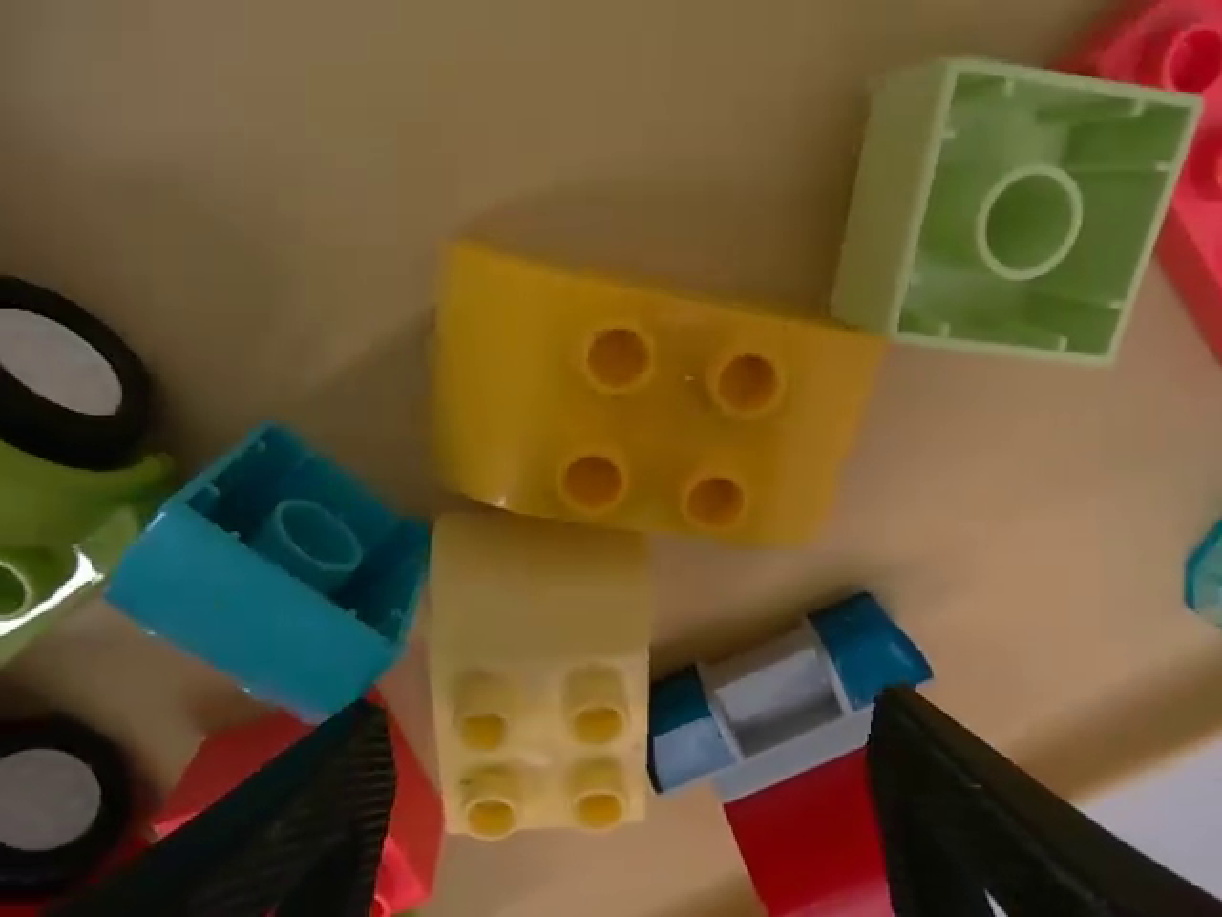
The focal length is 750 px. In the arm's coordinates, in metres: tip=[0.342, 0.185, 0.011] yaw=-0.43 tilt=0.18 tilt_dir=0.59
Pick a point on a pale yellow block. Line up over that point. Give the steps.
Pale yellow block: at (539, 669)
Spot straight below the gripper: (621, 671)
Offset right in the image ≈ -0.012 m
Offset up in the image ≈ 0.000 m
Image right, in the arm's axes = (cos(yaw), sin(yaw)) = (cos(-0.43), sin(-0.43)) = (0.909, -0.417)
Image up, in the arm's axes = (-sin(yaw), cos(yaw)) = (0.417, 0.909)
Move = offset right · image right + offset up · image up = -0.012 · (0.909, -0.417) + 0.000 · (0.417, 0.909) = (-0.011, 0.005) m
Target = tip + move = (0.342, 0.185) + (-0.011, 0.005) = (0.331, 0.190) m
Length of the move = √((-0.011)² + 0.005²) = 0.012 m
Lined up already (within 0.02 m)? 0.012 < 0.02, so yes
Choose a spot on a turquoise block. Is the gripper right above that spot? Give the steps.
Turquoise block: at (287, 564)
Spot straight below the gripper: (621, 671)
Offset right in the image ≈ -0.043 m
Offset up in the image ≈ 0.021 m
Image right, in the arm's axes = (cos(yaw), sin(yaw)) = (cos(-0.43), sin(-0.43)) = (0.909, -0.417)
Image up, in the arm's axes = (-sin(yaw), cos(yaw)) = (0.417, 0.909)
Move = offset right · image right + offset up · image up = -0.043 · (0.909, -0.417) + 0.021 · (0.417, 0.909) = (-0.030, 0.037) m
Target = tip + move = (0.342, 0.185) + (-0.030, 0.037) = (0.312, 0.222) m
Length of the move = √((-0.030)² + 0.037²) = 0.048 m
Lined up (within 0.02 m)? 0.048 ≥ 0.02, so no
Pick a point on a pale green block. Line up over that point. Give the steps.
Pale green block: at (1032, 214)
Spot straight below the gripper: (621, 671)
Offset right in the image ≈ 0.052 m
Offset up in the image ≈ 0.064 m
Image right, in the arm's axes = (cos(yaw), sin(yaw)) = (cos(-0.43), sin(-0.43)) = (0.909, -0.417)
Image up, in the arm's axes = (-sin(yaw), cos(yaw)) = (0.417, 0.909)
Move = offset right · image right + offset up · image up = 0.052 · (0.909, -0.417) + 0.064 · (0.417, 0.909) = (0.074, 0.036) m
Target = tip + move = (0.342, 0.185) + (0.074, 0.036) = (0.416, 0.221) m
Length of the move = √(0.074² + 0.036²) = 0.082 m
Lined up already (within 0.02 m)? 0.082 ≥ 0.02, so no
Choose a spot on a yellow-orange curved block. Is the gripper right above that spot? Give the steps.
Yellow-orange curved block: at (650, 398)
Spot straight below the gripper: (621, 671)
Offset right in the image ≈ 0.004 m
Offset up in the image ≈ 0.041 m
Image right, in the arm's axes = (cos(yaw), sin(yaw)) = (cos(-0.43), sin(-0.43)) = (0.909, -0.417)
Image up, in the arm's axes = (-sin(yaw), cos(yaw)) = (0.417, 0.909)
Move = offset right · image right + offset up · image up = 0.004 · (0.909, -0.417) + 0.041 · (0.417, 0.909) = (0.021, 0.036) m
Target = tip + move = (0.342, 0.185) + (0.021, 0.036) = (0.363, 0.221) m
Length of the move = √(0.021² + 0.036²) = 0.042 m
Lined up (within 0.02 m)? 0.042 ≥ 0.02, so no
